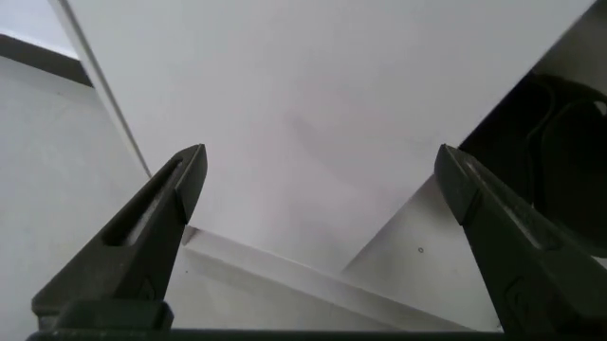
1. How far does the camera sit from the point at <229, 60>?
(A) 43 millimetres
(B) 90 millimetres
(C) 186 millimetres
(C) 186 millimetres
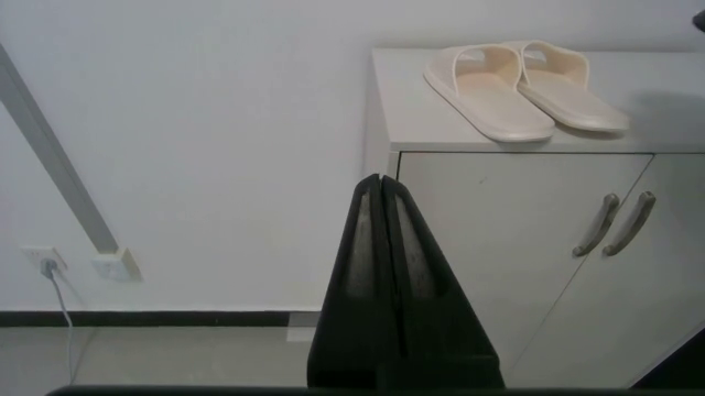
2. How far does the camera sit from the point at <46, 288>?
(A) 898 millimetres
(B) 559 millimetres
(A) 898 millimetres
